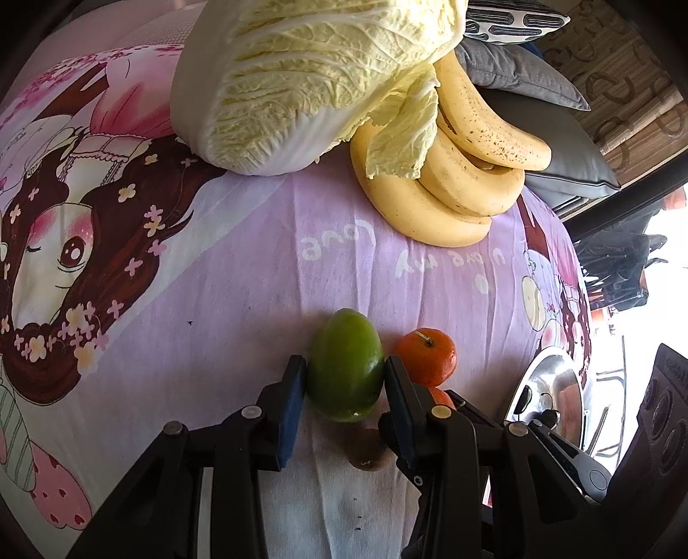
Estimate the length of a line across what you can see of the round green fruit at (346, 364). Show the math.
True size ≈ 5.3 cm
Edges: (339, 421), (354, 310)
Apparent size = sqrt((354 - 339)^2 + (421 - 310)^2) = 112 px
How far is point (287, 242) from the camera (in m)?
0.14
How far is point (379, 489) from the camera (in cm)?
12.6
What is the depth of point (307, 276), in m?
0.14
